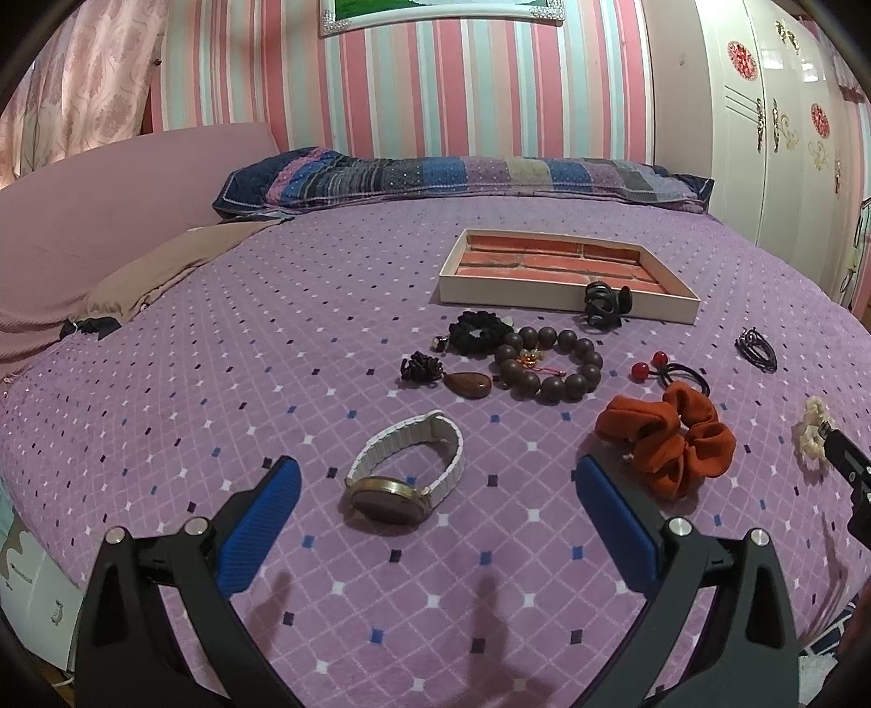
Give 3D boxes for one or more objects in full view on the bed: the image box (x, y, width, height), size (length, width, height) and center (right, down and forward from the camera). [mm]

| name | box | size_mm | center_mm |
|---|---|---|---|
| white wristwatch | [345, 410, 119, 115] | [67, 66, 26] | [-17, 65, 193] |

